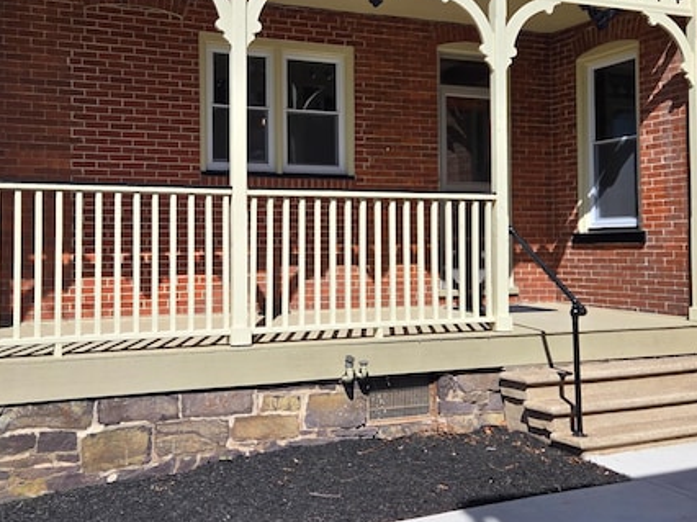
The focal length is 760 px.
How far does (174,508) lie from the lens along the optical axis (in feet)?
15.1

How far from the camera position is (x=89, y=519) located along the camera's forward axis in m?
4.41

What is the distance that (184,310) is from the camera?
23.3 ft

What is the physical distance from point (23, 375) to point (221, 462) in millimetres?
1477

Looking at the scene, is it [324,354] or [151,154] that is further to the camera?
[151,154]

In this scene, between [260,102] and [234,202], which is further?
[260,102]

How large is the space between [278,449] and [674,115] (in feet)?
16.2

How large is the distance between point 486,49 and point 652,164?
2459mm

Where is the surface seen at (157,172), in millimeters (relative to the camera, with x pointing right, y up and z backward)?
(-1790, 827, -6937)

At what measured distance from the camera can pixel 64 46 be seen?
21.4 feet

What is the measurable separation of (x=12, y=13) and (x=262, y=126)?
8.36 feet

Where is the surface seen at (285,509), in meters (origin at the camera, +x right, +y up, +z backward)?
(-0.38, -1.48, -4.61)

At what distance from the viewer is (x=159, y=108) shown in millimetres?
6936

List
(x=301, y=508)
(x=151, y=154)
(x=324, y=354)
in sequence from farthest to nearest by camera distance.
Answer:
(x=151, y=154) > (x=324, y=354) > (x=301, y=508)

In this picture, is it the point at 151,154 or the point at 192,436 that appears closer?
the point at 192,436

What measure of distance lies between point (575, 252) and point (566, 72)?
6.69 ft

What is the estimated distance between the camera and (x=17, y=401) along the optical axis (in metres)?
4.66

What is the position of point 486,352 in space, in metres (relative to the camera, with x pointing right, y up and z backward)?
(1.07, -0.71, -6.12)

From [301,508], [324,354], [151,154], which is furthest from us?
[151,154]

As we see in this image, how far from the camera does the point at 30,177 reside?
6.45m

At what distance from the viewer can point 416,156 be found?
820 centimetres

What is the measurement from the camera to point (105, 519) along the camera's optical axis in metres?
4.41

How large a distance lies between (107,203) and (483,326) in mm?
3481
